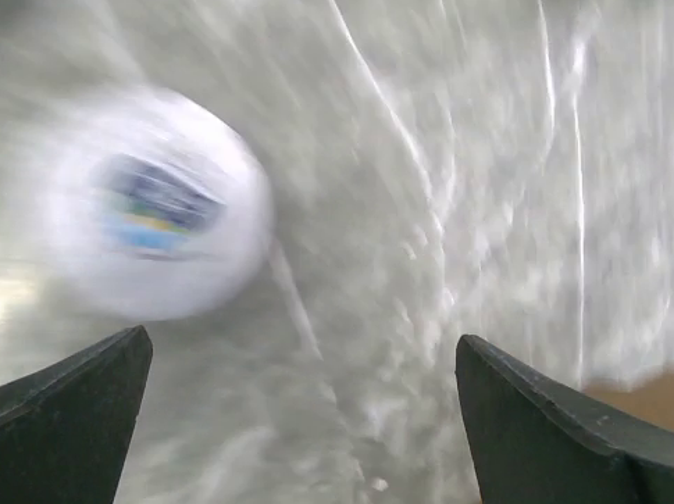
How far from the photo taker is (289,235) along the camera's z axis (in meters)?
0.262

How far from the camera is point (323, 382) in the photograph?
26.4 centimetres

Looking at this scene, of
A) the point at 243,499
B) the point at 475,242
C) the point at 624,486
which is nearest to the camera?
the point at 624,486

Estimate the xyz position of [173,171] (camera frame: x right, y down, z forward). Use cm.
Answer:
(-5.4, -2.6, 17.9)

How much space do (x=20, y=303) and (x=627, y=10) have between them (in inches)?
15.77

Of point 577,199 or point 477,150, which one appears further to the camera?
point 577,199

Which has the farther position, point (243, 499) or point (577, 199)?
point (577, 199)

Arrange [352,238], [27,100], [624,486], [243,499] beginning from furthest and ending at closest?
[352,238], [243,499], [27,100], [624,486]

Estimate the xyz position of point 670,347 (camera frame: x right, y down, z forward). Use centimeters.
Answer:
(22.8, 6.6, 37.2)

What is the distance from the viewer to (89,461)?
109 mm

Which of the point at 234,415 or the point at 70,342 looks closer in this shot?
the point at 70,342

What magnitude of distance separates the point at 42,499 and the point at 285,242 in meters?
0.179

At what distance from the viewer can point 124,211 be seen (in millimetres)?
173

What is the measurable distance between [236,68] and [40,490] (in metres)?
0.209

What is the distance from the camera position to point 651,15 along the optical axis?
1.252 feet

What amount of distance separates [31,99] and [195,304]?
0.118 meters

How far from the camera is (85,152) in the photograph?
0.551ft

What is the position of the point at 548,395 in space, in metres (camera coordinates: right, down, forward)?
(0.039, 0.026, 0.099)

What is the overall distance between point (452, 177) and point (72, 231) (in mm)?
203

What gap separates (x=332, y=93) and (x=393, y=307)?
11.3cm

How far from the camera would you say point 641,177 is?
36.8 cm

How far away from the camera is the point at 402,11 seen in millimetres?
297

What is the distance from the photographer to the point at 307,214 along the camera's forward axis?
267mm
